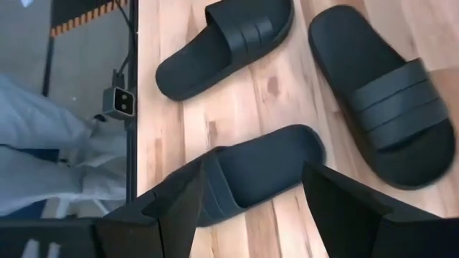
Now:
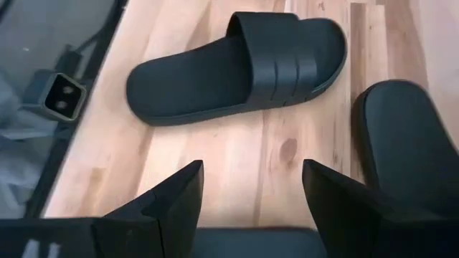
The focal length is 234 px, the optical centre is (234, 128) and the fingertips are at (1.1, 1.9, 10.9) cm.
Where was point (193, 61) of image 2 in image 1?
[192, 49]
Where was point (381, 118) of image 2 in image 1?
[324, 39]
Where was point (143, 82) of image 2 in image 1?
[165, 75]
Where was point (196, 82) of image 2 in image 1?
[198, 62]
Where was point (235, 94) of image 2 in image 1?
[224, 61]
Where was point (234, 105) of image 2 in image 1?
[224, 68]
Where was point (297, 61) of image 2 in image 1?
[255, 24]
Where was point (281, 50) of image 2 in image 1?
[242, 20]
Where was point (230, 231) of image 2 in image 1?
[248, 143]
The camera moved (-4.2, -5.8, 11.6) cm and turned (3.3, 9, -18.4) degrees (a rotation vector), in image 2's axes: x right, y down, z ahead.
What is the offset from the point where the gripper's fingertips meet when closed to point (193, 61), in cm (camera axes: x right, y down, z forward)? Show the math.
Match in image 1: (192, 49)
Lens distortion: small, but the point shifts too little to triangulate reliably
Estimated depth ~ 26.7 cm
Right of the camera = (x - centre x) * depth / focal length = (193 - 234) * 26.7 / 234 = -4.7 cm
Down from the camera = (y - centre y) * depth / focal length = (61 - 128) * 26.7 / 234 = -7.6 cm
Offset = (right, down, depth) - fingertips = (-4.7, -7.6, 26.7) - (1.1, 1.9, 10.9) = (-5.8, -9.5, 15.8) cm
Between the fingers? no
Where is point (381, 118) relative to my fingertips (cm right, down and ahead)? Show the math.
Match in image 1: (324, 39)
Lens distortion: small
With the camera's turn undone = (324, 39) rotated by (-3.3, -9, 18.4) degrees = (303, 83)
Parallax in x = 303 - 381 = -78 px
Pixels from centre = 303 - 234 = 69 px
Depth = (focal length * move right - pixels from centre * move ahead) / parallax = (234 * (-4.2) - 69 * 11.6) / (-78) = (-982.8 - 800.4) / (-78) = -1783.2 / (-78) = 22.9 cm
Right of the camera ~ 14.6 cm
Down from the camera ~ -1.0 cm
Offset = (right, down, depth) - fingertips = (14.6, -1.0, 22.9) - (1.1, 1.9, 10.9) = (13.5, -2.9, 12.0) cm
Between the fingers? no
